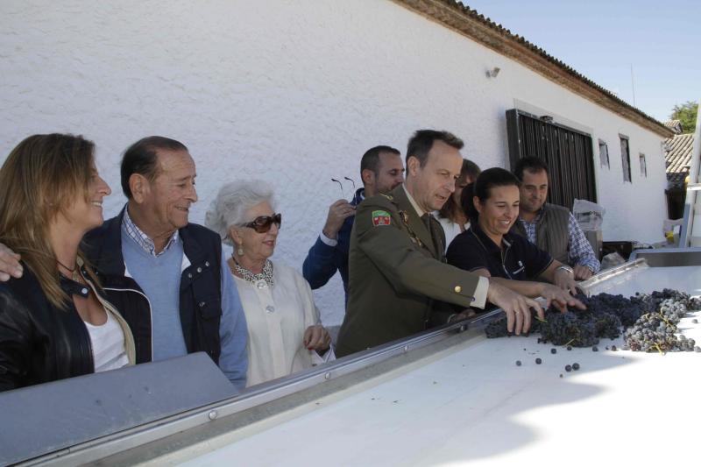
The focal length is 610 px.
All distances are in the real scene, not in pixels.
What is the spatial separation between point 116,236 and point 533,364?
55.6 inches

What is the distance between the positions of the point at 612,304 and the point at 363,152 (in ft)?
13.4

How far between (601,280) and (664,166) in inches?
737

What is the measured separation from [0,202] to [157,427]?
93 cm

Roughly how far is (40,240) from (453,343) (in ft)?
4.16

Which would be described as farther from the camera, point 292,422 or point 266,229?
point 266,229

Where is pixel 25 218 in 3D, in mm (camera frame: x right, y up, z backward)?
(-883, 41, -1671)

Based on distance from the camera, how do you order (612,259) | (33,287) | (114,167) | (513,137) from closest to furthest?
(33,287) → (114,167) → (612,259) → (513,137)

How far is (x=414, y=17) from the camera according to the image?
7215 mm

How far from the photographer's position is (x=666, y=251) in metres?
3.81

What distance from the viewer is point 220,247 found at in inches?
90.4

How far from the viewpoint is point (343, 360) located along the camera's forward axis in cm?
162

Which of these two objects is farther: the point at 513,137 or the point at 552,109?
the point at 552,109

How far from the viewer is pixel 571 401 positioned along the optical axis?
1.35 meters

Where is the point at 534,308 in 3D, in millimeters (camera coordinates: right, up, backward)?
(647, -266, -2166)

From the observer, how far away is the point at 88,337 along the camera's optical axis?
1620 millimetres

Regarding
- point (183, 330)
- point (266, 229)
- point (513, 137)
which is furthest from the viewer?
point (513, 137)

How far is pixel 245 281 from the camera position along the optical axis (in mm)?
2498

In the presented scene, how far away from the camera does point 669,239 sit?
12.2 metres

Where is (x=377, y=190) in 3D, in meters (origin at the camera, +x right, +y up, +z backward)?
(0.16, 0.26, -3.71)

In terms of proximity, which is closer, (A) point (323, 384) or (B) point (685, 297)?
(A) point (323, 384)

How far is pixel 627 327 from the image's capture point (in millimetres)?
2049

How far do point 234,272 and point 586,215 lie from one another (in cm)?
720
